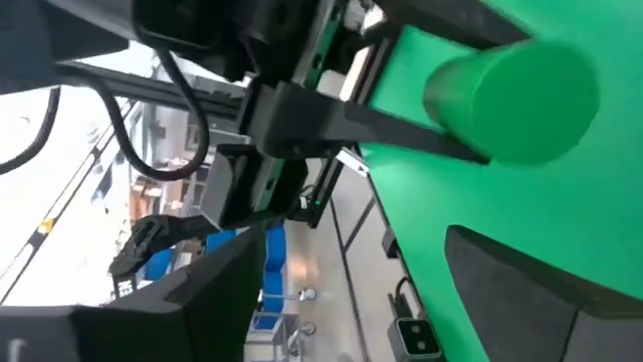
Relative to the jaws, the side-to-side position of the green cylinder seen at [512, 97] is 1.5 inches to the right.
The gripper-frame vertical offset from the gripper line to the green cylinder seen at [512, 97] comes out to 1.9 inches up.
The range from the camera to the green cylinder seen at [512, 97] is 3.2 inches.
